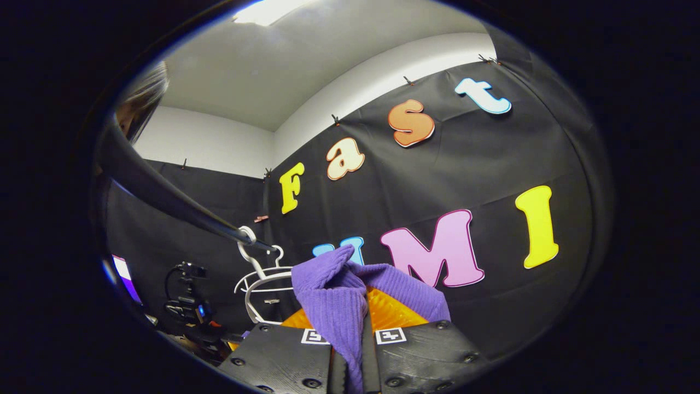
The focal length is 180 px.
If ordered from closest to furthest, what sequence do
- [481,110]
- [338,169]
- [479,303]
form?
[479,303] → [481,110] → [338,169]

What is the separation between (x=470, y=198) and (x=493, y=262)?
24.6cm

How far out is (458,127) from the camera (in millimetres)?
501

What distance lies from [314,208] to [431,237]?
0.580 m

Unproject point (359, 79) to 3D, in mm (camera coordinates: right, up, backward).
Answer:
(81, 1284, -1252)

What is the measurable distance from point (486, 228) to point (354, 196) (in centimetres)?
52.2

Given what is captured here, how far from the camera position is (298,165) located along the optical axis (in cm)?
102.4

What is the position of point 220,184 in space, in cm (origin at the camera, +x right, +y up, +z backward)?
(-106.0, 15.2, -113.5)

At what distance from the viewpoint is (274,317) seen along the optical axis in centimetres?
92.6

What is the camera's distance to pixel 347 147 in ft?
2.643

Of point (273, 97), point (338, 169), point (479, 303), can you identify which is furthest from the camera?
point (273, 97)

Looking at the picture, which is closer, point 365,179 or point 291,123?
point 365,179

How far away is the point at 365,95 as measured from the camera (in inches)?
45.80

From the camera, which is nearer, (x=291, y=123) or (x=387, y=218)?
(x=387, y=218)

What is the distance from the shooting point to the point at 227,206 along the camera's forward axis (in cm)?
109.3

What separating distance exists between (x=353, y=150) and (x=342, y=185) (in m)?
0.196

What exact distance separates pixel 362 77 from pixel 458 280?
178.1 cm

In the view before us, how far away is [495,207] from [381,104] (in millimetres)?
707

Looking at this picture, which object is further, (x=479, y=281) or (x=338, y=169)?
(x=338, y=169)

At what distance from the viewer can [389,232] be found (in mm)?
609

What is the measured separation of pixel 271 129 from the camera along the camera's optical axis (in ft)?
6.823

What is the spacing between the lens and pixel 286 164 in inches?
43.90

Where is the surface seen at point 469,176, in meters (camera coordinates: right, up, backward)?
(0.383, 0.090, -0.467)
